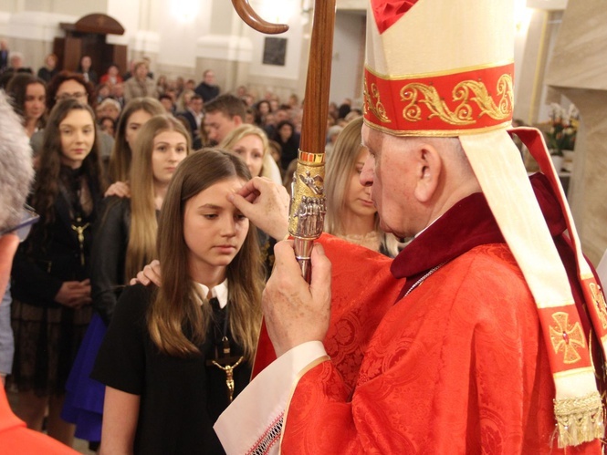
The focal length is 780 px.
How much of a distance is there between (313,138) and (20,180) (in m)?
0.82

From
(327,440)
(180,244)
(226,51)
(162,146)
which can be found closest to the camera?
(327,440)

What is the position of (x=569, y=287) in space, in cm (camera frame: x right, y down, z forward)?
(53, 12, 156)

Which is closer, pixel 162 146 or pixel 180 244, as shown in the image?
pixel 180 244

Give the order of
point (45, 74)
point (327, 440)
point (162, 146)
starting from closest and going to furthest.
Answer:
1. point (327, 440)
2. point (162, 146)
3. point (45, 74)

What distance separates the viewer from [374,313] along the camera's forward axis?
1968 millimetres

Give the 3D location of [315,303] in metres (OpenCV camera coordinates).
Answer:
(0.03, 0.17, 1.75)

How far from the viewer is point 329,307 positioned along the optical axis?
1783mm

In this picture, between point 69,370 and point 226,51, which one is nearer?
point 69,370

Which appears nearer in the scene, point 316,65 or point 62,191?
point 316,65

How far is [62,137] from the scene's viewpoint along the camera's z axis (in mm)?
4215

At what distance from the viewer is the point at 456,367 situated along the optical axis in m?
1.49

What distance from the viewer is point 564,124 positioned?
8.09 meters

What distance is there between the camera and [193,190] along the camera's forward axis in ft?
8.65

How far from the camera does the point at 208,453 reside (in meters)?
2.38

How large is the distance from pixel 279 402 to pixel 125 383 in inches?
30.4

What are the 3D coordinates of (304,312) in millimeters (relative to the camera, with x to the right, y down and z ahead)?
(2, 191, 1752)

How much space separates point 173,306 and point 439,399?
1174 mm

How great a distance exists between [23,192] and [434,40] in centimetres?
94

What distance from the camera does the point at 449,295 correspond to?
5.02 ft

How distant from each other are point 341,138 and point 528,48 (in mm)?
10225

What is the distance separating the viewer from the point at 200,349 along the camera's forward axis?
244 cm

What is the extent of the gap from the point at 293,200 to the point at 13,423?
0.96m
